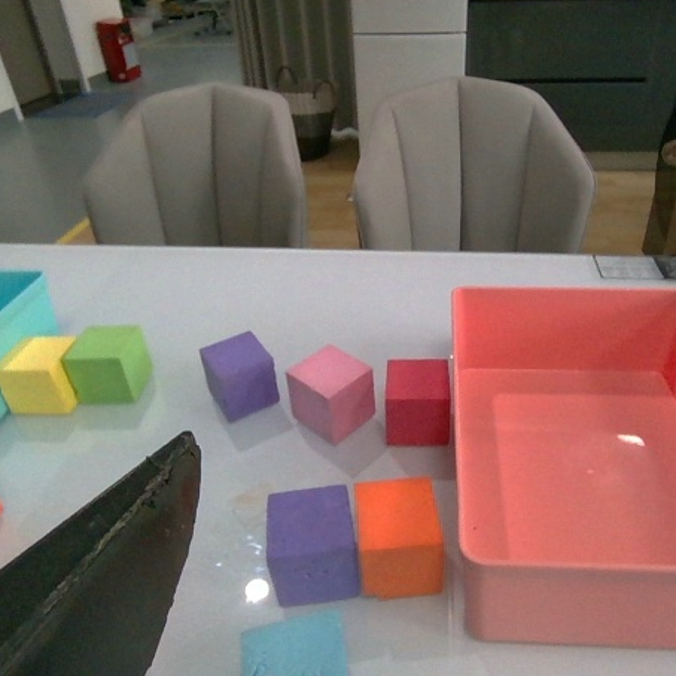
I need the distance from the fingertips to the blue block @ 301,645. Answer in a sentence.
The distance from the fingertips to the blue block @ 301,645 is 12.2 in.
